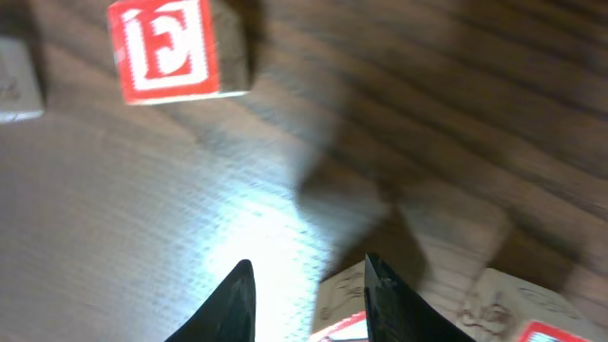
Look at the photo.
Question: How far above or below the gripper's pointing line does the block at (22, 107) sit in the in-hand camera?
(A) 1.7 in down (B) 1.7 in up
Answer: B

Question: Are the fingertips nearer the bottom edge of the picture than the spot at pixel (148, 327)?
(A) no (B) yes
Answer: A

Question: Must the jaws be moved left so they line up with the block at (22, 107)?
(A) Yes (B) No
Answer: A

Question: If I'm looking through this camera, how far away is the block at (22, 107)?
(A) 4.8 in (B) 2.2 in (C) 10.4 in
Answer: A

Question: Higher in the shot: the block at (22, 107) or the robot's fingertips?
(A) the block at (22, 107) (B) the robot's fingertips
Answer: A

